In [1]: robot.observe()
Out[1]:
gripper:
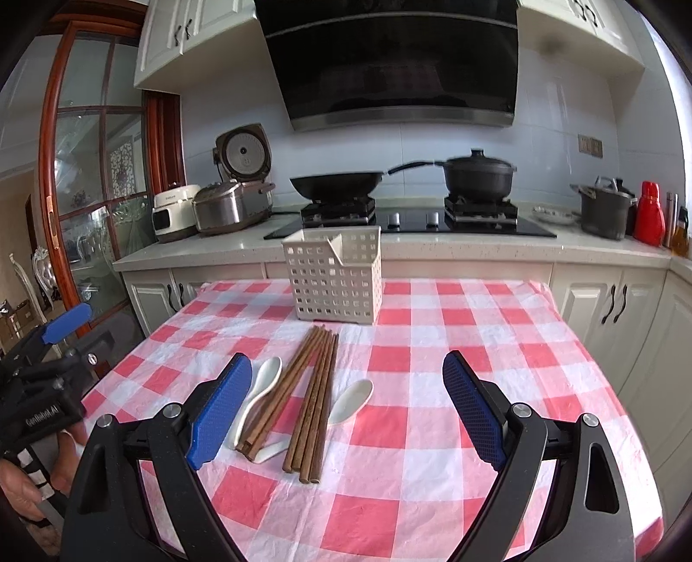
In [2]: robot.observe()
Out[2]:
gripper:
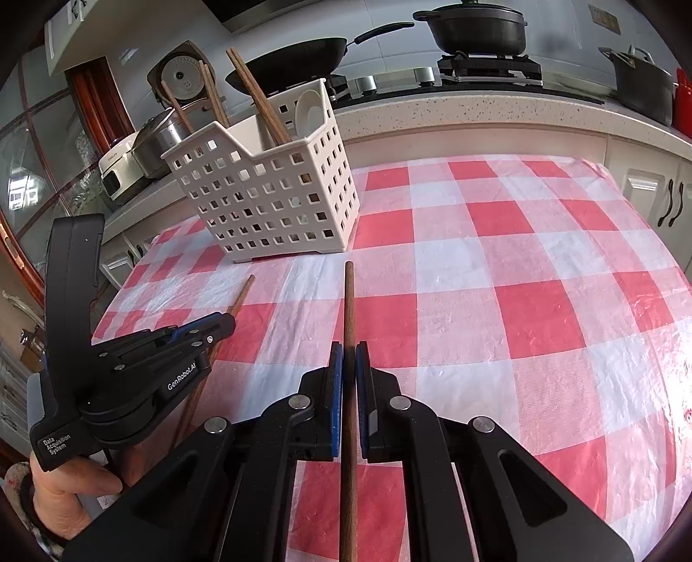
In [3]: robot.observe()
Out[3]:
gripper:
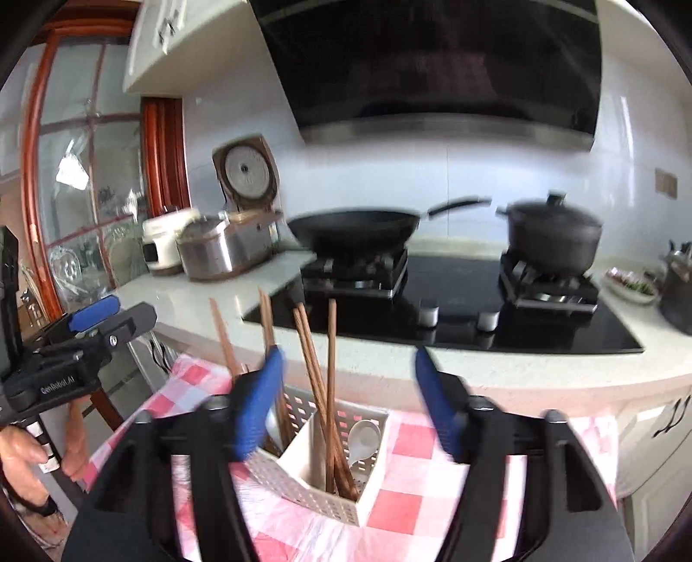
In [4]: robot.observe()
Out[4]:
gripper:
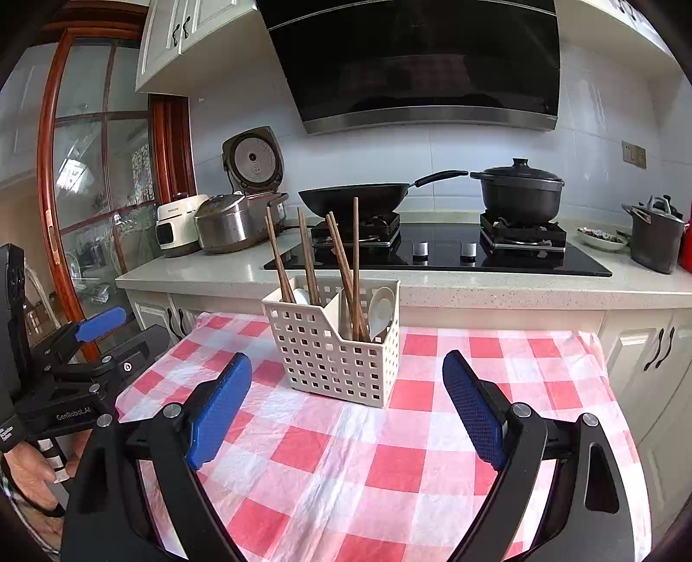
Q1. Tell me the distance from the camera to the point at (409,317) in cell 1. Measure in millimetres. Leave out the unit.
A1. 455

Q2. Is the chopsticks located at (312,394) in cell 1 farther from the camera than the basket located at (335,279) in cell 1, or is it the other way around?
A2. basket

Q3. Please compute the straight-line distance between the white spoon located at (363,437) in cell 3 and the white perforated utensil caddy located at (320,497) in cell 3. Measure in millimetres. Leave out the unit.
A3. 77

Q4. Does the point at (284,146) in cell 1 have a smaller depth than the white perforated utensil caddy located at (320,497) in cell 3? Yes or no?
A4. no

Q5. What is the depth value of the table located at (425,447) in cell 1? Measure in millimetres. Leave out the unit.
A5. 222

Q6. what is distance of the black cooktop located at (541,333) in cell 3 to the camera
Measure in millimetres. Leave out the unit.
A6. 366

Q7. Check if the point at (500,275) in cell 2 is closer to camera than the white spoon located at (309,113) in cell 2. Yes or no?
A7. yes

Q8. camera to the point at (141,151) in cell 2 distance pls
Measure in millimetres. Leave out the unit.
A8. 541

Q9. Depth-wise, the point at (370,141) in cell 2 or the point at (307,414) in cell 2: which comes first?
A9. point at (307,414) in cell 2

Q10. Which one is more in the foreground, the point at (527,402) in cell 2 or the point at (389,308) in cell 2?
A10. point at (527,402) in cell 2

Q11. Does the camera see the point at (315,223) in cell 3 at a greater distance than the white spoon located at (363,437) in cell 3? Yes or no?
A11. yes

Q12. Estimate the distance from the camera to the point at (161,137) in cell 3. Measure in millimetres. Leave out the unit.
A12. 949

